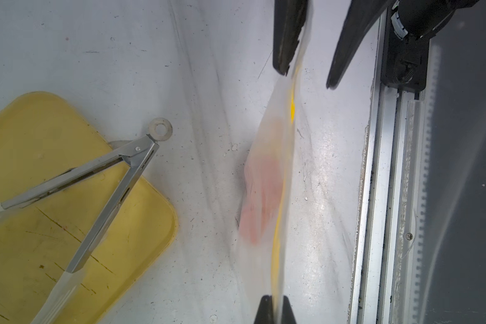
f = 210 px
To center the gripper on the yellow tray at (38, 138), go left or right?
Should be left.
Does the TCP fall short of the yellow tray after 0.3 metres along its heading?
Nope.
